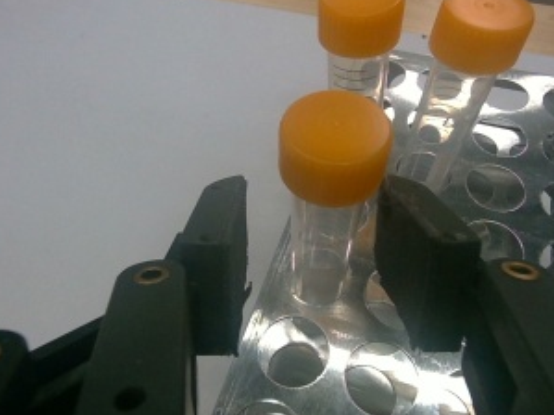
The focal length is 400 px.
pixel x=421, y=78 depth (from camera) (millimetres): 163
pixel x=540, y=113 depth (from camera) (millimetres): 149
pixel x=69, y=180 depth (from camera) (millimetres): 234
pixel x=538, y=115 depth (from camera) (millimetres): 149
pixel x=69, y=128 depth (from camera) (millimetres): 256
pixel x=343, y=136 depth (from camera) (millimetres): 71
